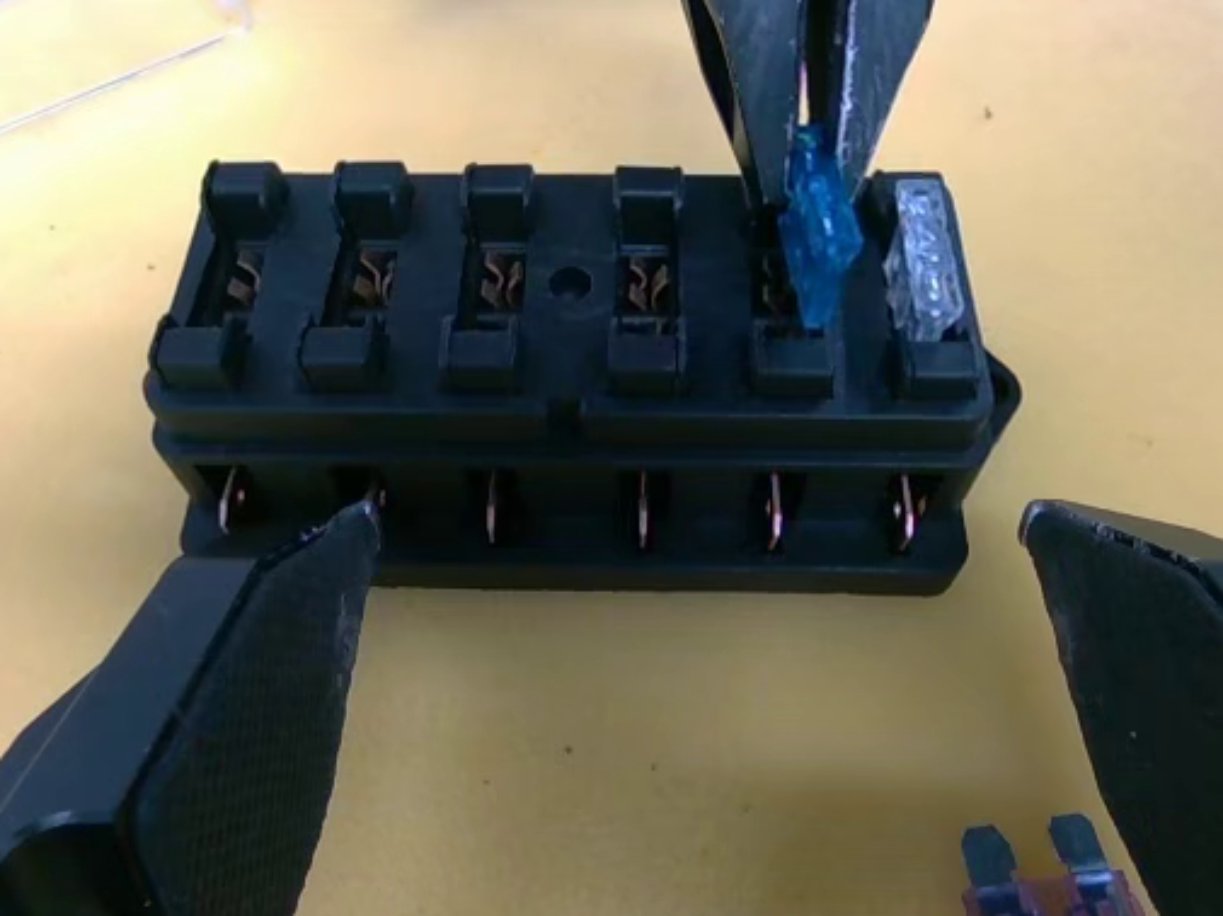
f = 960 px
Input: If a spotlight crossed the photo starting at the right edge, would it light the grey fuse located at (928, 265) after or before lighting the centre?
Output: before
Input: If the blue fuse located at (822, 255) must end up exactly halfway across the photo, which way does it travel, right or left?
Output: left
